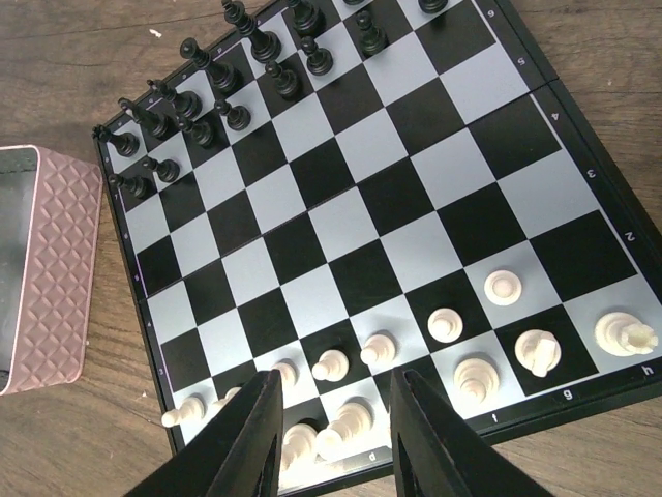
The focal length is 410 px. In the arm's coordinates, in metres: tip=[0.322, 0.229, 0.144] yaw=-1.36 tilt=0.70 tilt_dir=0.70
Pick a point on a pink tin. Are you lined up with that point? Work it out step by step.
Pink tin: pixel (49, 188)
Where the gripper would land, going straight down: (419, 354)
Gap right in the picture ≈ -0.241 m
Gap up in the picture ≈ 0.103 m
Picture right, in the arm's axes = (cos(yaw), sin(yaw)) = (cos(-1.36), sin(-1.36)) = (0.209, -0.978)
Picture up, in the arm's axes = (-sin(yaw), cos(yaw)) = (0.978, 0.209)
Move = gap right × picture right + gap up × picture up = -0.241 × (0.209, -0.978) + 0.103 × (0.978, 0.209) = (0.050, 0.257) m
New position = tip + move = (0.322, 0.229) + (0.050, 0.257) = (0.372, 0.486) m
Distance to move = √(0.050² + 0.257²) = 0.262 m
Lined up (within 0.02 m)? 0.262 ≥ 0.02, so no
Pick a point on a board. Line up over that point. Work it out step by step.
Board: pixel (435, 165)
Where the gripper would land, going straight down: (419, 354)
Gap right in the picture ≈ 0.012 m
Gap up in the picture ≈ 0.094 m
Picture right, in the arm's axes = (cos(yaw), sin(yaw)) = (cos(-1.36), sin(-1.36)) = (0.209, -0.978)
Picture up, in the arm's axes = (-sin(yaw), cos(yaw)) = (0.978, 0.209)
Move = gap right × picture right + gap up × picture up = 0.012 × (0.209, -0.978) + 0.094 × (0.978, 0.209) = (0.094, 0.008) m
New position = tip + move = (0.322, 0.229) + (0.094, 0.008) = (0.416, 0.237) m
Distance to move = √(0.094² + 0.008²) = 0.094 m
Lined up already (within 0.02 m)? 0.094 ≥ 0.02, so no
